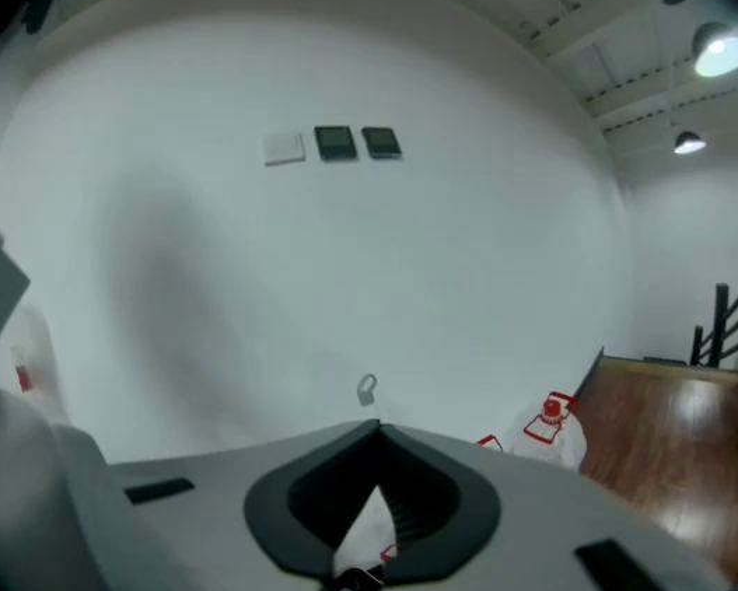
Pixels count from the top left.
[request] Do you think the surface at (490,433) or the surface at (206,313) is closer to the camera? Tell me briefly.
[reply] The nearer one is the surface at (206,313).
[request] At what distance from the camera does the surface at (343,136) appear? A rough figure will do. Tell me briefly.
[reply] Depth: 0.44 m.
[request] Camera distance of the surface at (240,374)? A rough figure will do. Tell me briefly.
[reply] 0.36 m, roughly.
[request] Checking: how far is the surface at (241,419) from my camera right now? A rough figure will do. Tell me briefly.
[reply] The depth is 0.35 m.
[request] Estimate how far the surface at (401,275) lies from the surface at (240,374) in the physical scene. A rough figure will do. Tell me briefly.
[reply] That's roughly 0.40 m.
